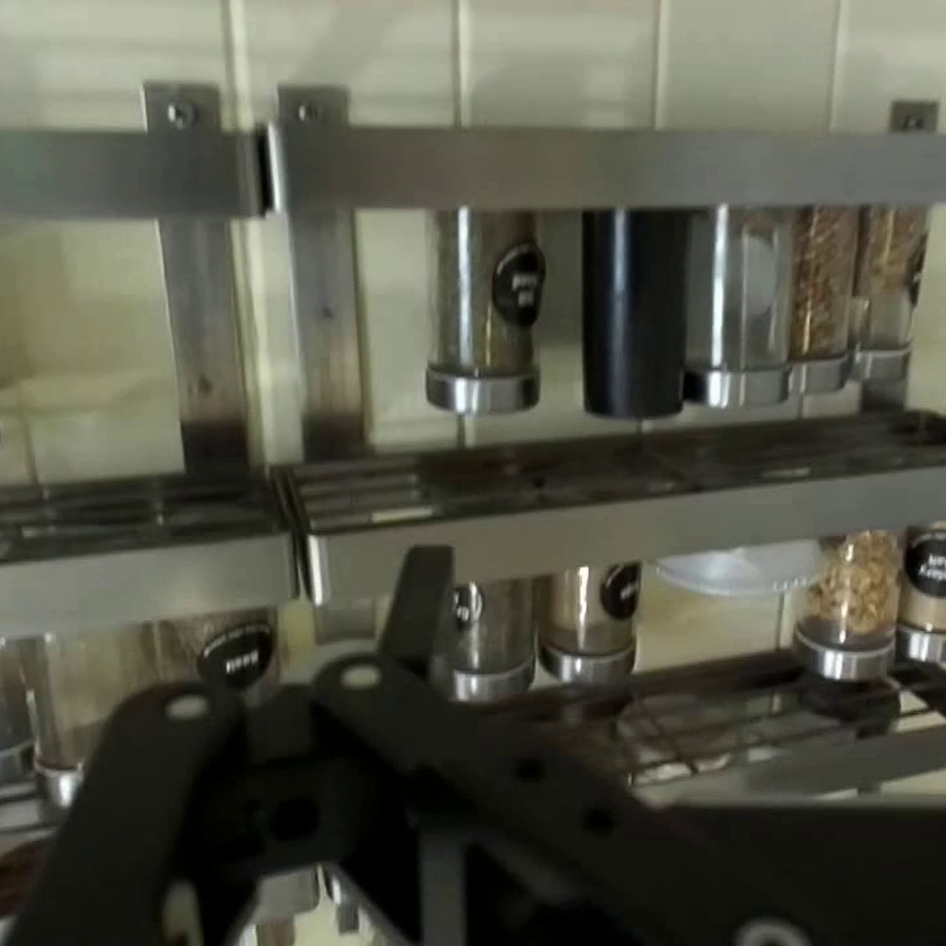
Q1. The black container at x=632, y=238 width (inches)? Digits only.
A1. 1.4

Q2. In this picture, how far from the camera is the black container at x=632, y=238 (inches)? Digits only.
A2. 12.8

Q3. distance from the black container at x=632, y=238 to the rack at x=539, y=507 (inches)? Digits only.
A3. 3.8

